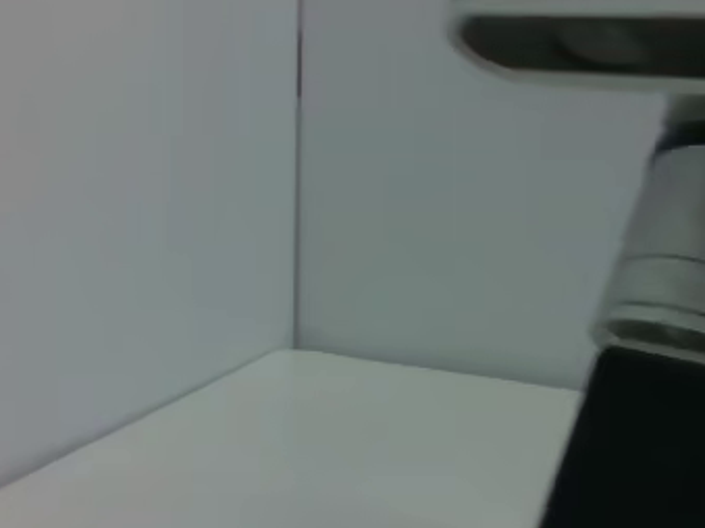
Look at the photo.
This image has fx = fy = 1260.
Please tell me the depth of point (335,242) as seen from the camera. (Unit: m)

Looks like 0.912 meters.

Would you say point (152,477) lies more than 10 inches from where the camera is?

yes

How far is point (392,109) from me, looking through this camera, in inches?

About 34.4 inches from the camera.

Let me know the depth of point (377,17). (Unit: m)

I'd estimate 0.864 meters.

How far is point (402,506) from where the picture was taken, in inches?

Maybe 25.3 inches.

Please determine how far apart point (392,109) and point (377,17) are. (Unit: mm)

~61 millimeters

